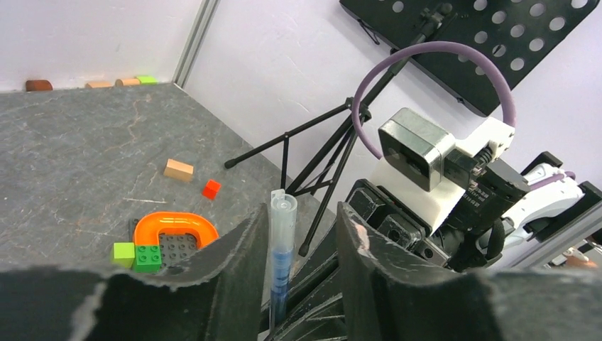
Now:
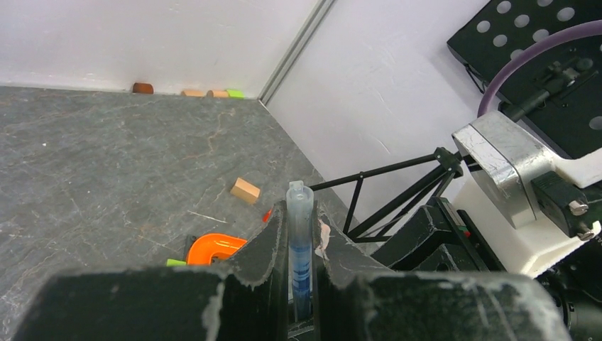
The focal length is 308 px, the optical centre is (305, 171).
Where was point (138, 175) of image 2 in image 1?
[59, 174]
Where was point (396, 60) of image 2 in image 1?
[299, 23]
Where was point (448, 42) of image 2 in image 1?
[340, 1]
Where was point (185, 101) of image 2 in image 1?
[93, 94]
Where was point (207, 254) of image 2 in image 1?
[153, 232]
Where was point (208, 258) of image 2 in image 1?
[155, 236]
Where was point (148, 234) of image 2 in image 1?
[86, 226]
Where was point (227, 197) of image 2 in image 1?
[161, 179]
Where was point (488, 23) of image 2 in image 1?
out of view
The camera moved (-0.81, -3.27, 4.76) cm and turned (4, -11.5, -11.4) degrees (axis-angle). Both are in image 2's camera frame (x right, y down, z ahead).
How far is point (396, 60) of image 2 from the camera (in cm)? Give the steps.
In image 1: (299, 23)
Lens distortion: small
Corrected for the turn = (299, 23) rotated by (-4, 11.5, 11.4) degrees = (388, 53)
Parallax in x = 388 - 396 = -8 px, too small to triangulate
Estimated depth ~ 70.3 cm
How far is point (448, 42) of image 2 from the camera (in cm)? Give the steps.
In image 1: (340, 1)
Lens distortion: small
Corrected for the turn = (340, 1) rotated by (-4, 11.5, 11.4) degrees = (434, 36)
Parallax in x = 434 - 448 = -14 px
Pixels from centre = 434 - 305 = 129 px
Depth = (focal length * move right - pixels from centre * move ahead) / parallax = (308 * (-0.81) - 129 * 4.76) / (-14) = (-249.48 - 614.04) / (-14) = -863.52 / (-14) = 61.7 cm
